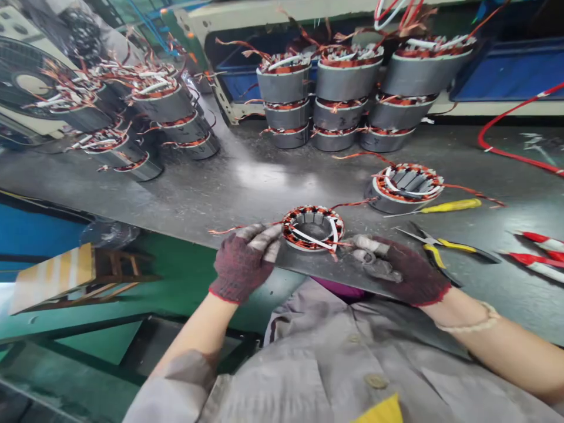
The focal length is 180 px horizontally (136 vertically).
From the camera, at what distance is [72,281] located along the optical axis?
2.537ft

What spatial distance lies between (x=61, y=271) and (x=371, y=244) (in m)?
1.32

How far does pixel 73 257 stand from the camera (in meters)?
0.85

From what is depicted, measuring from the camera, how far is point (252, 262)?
0.25 m

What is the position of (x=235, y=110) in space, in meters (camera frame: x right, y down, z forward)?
(-0.165, -0.467, 0.629)

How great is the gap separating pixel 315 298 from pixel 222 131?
0.78 metres

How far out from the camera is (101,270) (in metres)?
0.91

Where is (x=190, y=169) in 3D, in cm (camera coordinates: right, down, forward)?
(-30.4, -18.6, 59.1)

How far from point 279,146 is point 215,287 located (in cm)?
52.0

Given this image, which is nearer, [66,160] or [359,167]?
[359,167]

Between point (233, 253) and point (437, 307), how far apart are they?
0.940ft

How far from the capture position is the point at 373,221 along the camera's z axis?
16.44 inches

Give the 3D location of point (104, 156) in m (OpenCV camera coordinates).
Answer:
(-0.474, -0.193, 0.463)

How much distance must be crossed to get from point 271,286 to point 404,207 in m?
0.92

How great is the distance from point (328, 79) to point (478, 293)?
0.58 metres

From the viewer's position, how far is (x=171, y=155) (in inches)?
25.11

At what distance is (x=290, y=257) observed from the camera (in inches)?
15.78

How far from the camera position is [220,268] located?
0.878 ft

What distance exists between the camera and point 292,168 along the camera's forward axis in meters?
0.55
